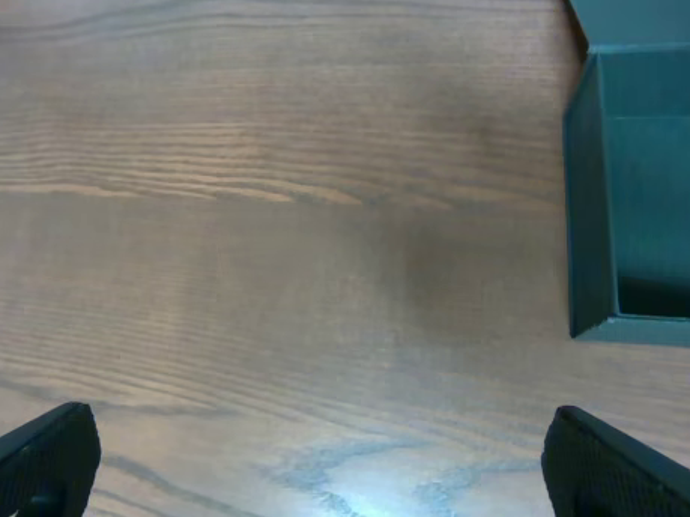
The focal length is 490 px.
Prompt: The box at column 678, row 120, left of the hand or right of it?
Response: Pretty sure it's right.

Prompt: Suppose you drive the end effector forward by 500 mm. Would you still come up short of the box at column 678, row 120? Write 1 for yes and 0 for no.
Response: 0

